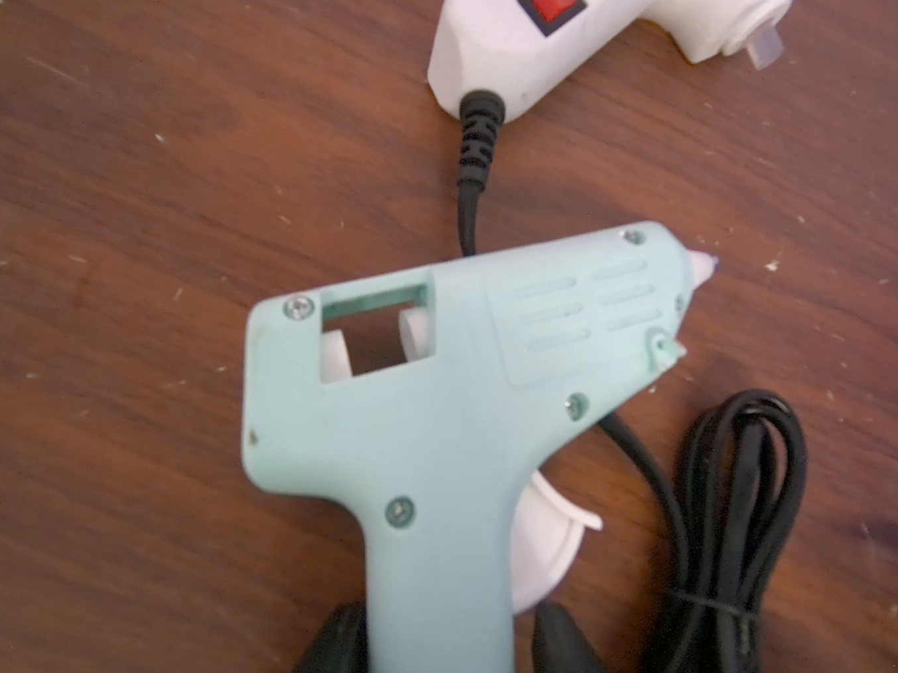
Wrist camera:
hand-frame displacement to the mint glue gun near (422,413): 0.3 cm left / 4.4 cm up / 0.5 cm forward.
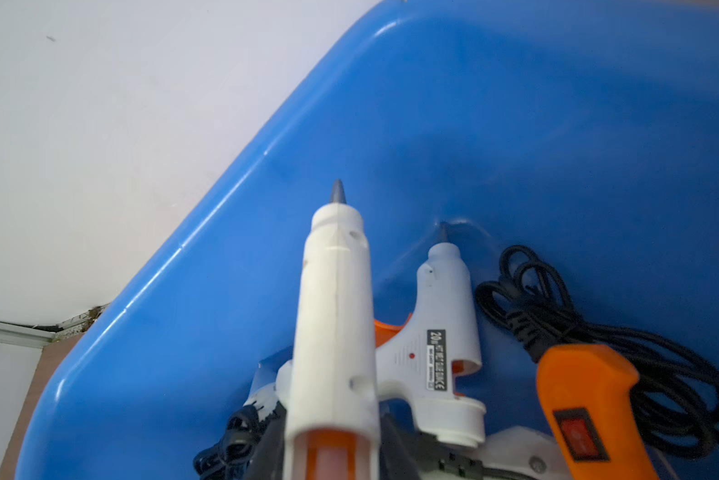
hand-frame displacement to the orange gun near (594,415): 9.2 cm right / 0.0 cm up / 0.8 cm forward.
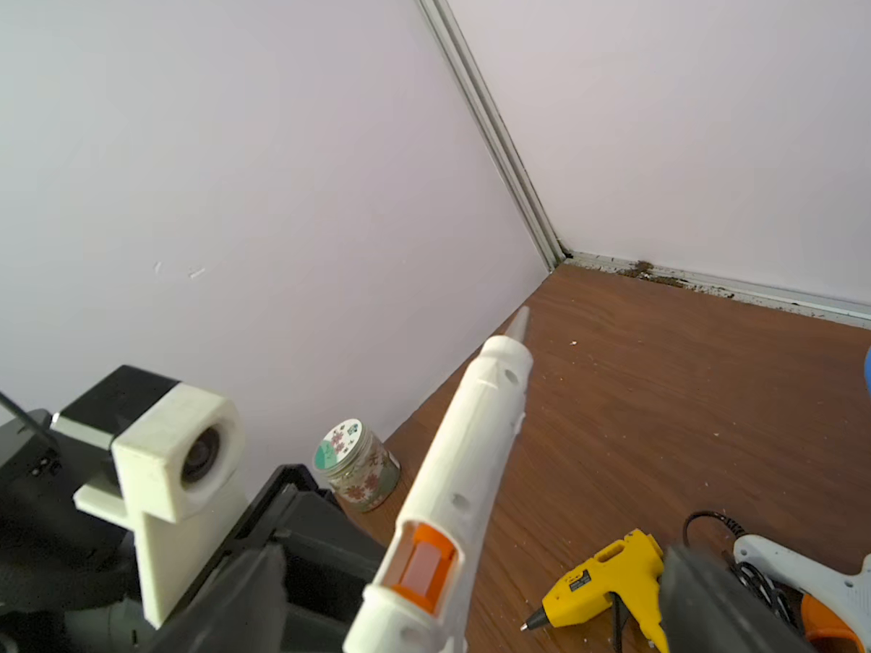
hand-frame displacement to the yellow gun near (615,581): 13.3 cm right / 28.4 cm down / 20.2 cm forward.
